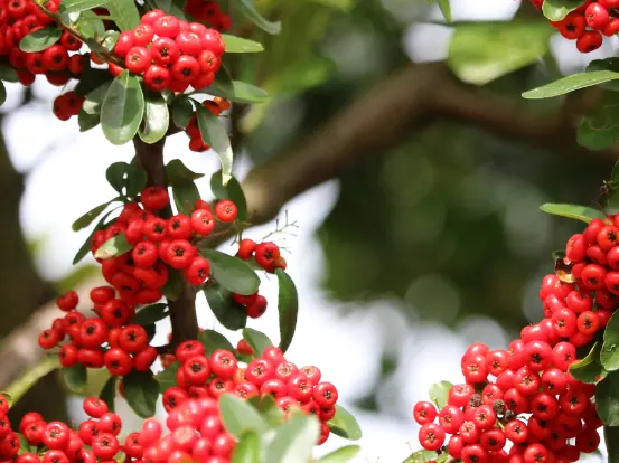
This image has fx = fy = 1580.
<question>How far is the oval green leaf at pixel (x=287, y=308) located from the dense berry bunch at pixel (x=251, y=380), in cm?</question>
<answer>4.4</answer>
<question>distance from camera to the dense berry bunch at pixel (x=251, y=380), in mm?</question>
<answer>418</answer>
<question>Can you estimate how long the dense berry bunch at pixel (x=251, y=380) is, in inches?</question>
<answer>1.7</answer>
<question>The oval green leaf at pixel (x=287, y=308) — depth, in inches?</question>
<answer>18.0</answer>
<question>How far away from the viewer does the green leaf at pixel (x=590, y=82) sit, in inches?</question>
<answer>16.0</answer>
